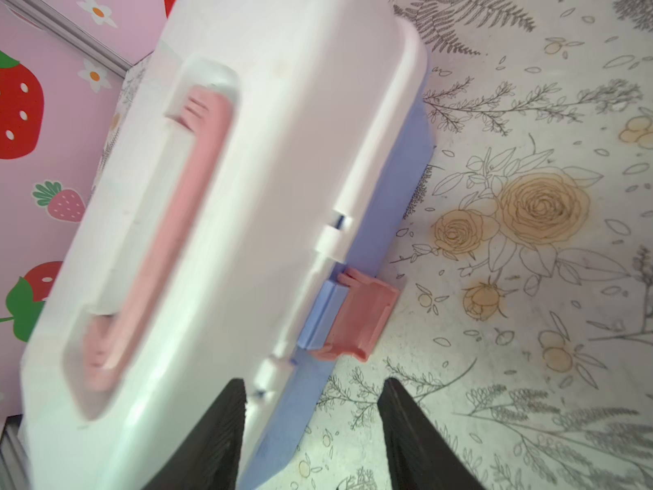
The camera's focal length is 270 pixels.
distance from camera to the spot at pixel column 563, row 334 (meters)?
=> That's 0.14 meters.
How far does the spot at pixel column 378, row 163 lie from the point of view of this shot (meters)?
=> Looks like 0.13 meters.
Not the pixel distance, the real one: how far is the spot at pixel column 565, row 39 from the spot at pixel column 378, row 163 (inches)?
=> 6 inches or so.
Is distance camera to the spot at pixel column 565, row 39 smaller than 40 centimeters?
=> Yes.
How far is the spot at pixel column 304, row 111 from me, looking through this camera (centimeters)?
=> About 10 centimeters.
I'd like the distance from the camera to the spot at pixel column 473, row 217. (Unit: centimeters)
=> The camera is 17 centimeters from the spot at pixel column 473, row 217.
